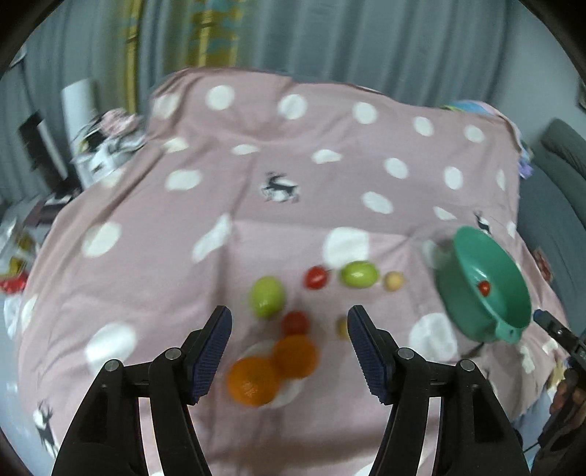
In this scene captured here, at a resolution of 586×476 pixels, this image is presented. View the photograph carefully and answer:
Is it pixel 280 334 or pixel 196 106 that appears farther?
pixel 196 106

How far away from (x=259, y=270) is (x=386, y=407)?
8.63 inches

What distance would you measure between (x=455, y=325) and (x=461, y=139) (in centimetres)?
60.3

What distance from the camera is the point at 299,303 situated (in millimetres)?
257

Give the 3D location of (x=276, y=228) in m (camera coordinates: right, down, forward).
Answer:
(-0.020, -0.029, 0.296)

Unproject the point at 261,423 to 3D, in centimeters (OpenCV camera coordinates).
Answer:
(-2.7, 15.6, 15.9)

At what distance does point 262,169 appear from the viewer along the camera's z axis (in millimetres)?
447

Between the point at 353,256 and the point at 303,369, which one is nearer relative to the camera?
the point at 303,369

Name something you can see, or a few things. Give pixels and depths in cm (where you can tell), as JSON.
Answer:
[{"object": "cloth", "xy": [183, 256], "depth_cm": 27.3}, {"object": "bowl", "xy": [462, 293], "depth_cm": 23.3}, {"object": "grey sofa", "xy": [560, 153]}]

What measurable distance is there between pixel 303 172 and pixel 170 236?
0.302 meters

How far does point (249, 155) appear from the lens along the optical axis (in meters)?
0.482

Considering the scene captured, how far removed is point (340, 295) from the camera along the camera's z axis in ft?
0.897

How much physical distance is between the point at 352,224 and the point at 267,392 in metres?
0.292

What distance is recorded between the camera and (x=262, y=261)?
28.1 centimetres

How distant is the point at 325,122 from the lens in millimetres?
519

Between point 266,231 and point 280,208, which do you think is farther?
point 280,208

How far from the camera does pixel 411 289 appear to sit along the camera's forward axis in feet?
0.916

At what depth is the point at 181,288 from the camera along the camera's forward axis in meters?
0.240
